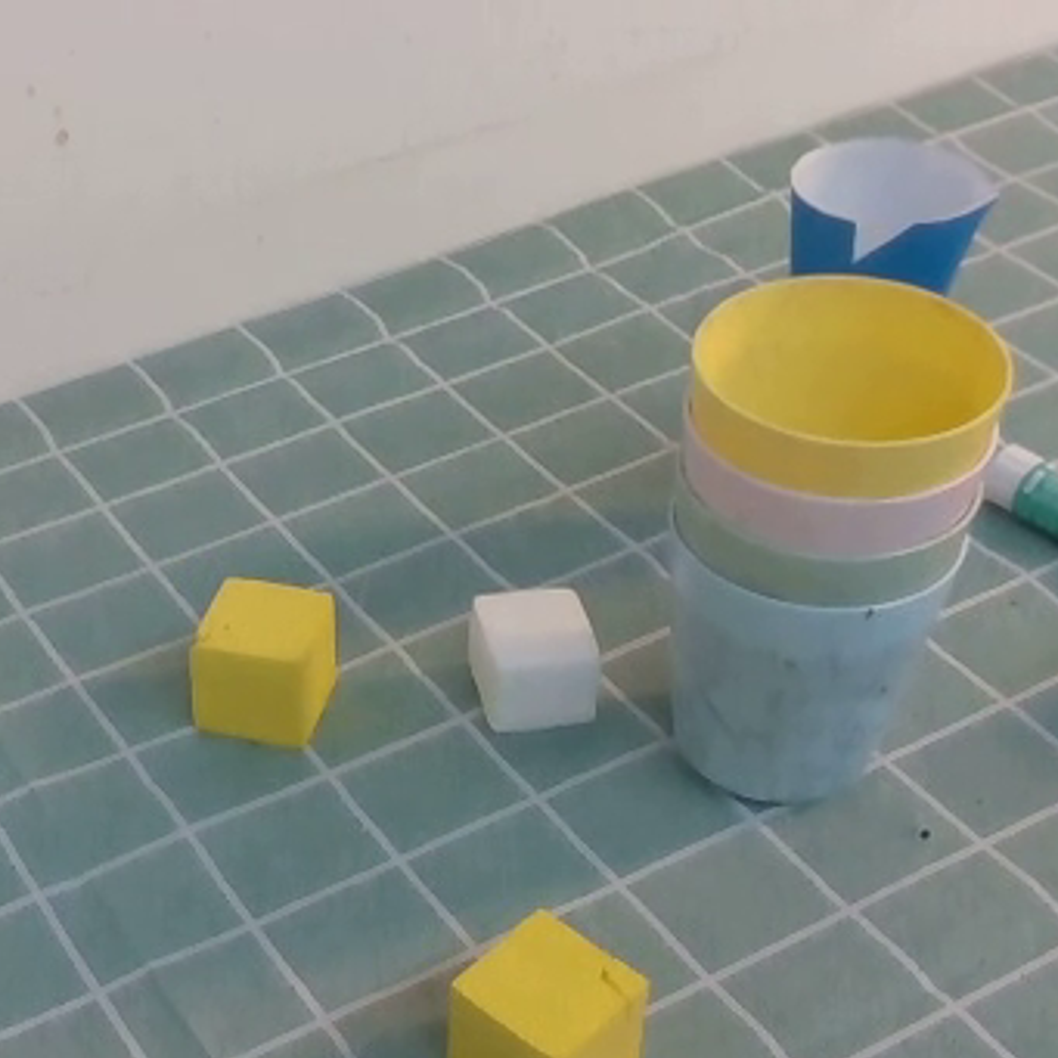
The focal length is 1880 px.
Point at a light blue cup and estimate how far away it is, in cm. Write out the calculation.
Location: (786, 690)
Edges: (671, 660), (906, 683)
Apparent size = sqrt((906 - 671)^2 + (683 - 660)^2) = 236 px
Real size ≈ 6.4 cm
Distance from the camera = focal length * real size / apparent size = 1880 * 6.4 / 236 = 51.0 cm
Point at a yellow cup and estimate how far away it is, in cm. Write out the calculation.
Location: (842, 386)
Edges: (693, 387), (1009, 387)
Apparent size = 1009 - 693 = 316 px
Real size ≈ 7.7 cm
Distance from the camera = focal length * real size / apparent size = 1880 * 7.7 / 316 = 45.8 cm
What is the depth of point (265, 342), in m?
0.765
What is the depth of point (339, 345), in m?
0.760
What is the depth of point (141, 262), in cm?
74.0
